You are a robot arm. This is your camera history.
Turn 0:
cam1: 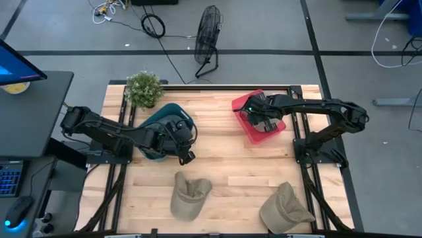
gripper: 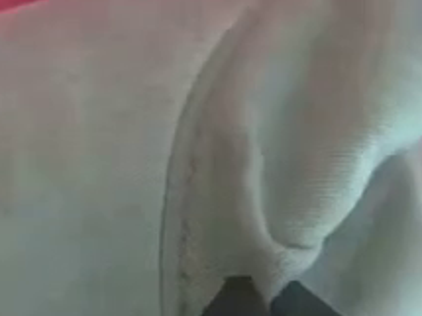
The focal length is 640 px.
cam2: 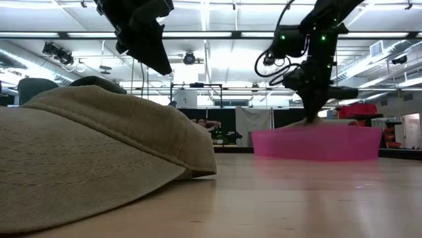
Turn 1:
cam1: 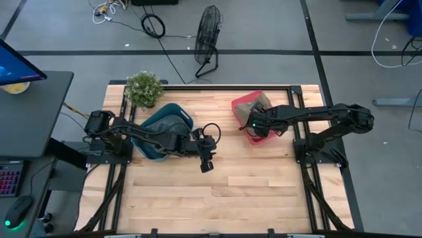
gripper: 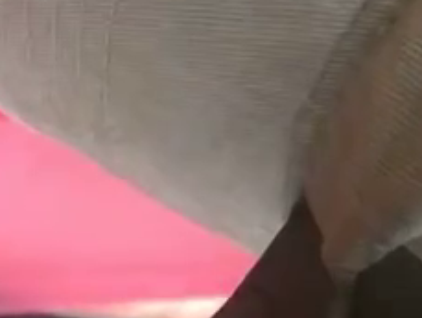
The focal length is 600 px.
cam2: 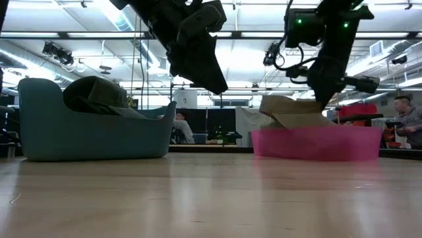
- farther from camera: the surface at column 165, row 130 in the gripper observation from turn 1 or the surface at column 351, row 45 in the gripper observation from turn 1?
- the surface at column 165, row 130 in the gripper observation from turn 1
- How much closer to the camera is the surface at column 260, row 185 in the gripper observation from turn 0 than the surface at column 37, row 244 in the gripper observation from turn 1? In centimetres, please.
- 12.6 centimetres
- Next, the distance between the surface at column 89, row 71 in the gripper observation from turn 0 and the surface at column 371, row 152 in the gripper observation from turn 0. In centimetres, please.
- 5.9 centimetres
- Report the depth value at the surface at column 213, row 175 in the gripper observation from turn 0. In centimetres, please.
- 11.9 centimetres
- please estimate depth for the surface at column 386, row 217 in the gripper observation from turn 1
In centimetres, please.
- 8.8 centimetres
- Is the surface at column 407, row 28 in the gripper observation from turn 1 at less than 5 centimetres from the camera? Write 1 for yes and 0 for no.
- 0
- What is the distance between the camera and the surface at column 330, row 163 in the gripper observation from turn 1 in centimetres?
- 9.5 centimetres
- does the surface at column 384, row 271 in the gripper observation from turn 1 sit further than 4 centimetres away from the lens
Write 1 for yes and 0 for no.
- 1
